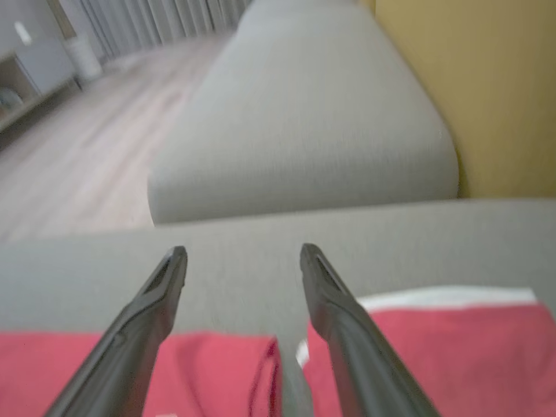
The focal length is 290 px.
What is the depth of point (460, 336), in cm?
17.4
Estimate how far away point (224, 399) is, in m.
0.206
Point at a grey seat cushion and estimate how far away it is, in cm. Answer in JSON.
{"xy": [310, 132], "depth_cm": 49.1}
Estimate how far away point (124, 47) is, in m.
3.294
